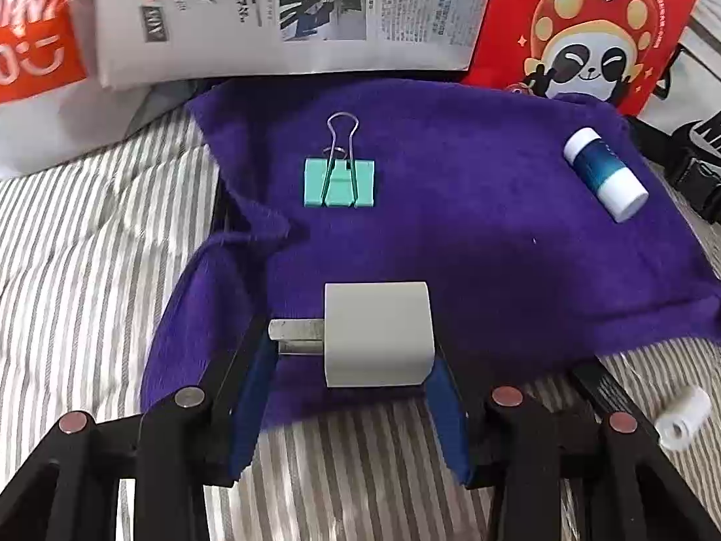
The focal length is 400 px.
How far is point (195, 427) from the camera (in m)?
0.067
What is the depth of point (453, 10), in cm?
25.7
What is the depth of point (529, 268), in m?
0.227
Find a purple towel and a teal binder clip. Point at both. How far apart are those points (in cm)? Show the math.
Purple towel: at (482, 210), depth ≈ 25.3 cm
Teal binder clip: at (337, 181), depth ≈ 23.4 cm
Difference across the image ≈ 9.6 cm
Depth difference = 25.3 − 23.4 = 1.9 cm
Total distance = √(difference across the image² + depth difference²) = √(9.6² + 1.9²) = 9.8 cm
